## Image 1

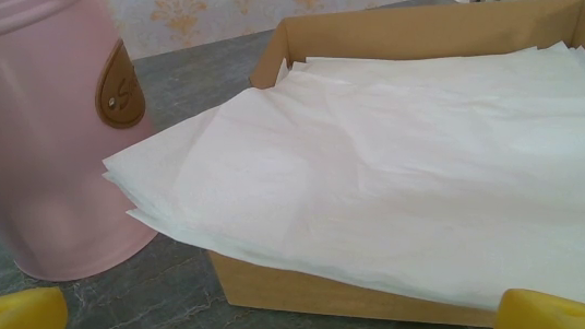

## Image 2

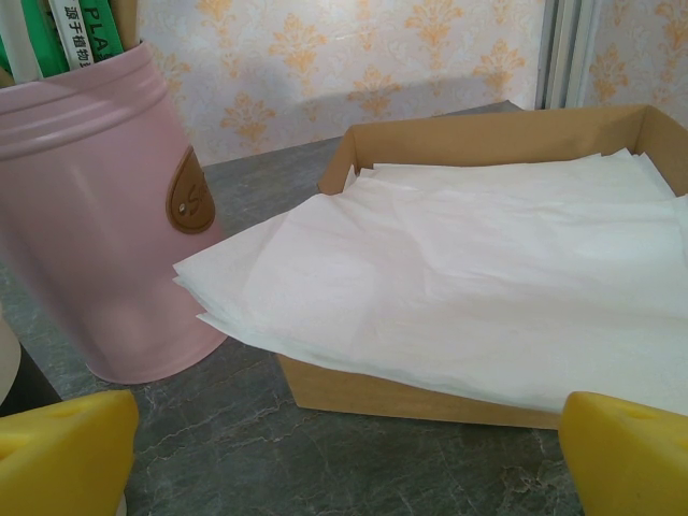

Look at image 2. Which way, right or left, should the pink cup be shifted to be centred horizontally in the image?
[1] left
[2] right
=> [2] right
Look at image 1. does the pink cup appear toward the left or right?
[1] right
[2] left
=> [2] left
